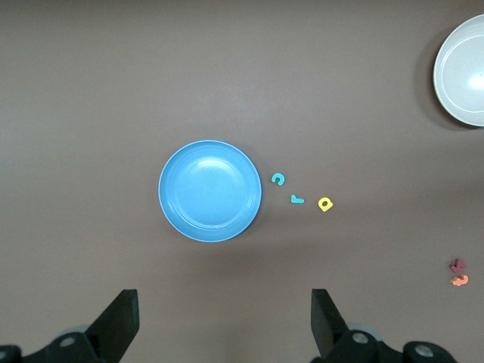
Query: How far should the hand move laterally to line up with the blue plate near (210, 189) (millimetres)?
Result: Probably 57 mm to the left.
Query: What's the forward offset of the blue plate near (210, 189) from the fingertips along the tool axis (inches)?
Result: About 17 in along the axis.
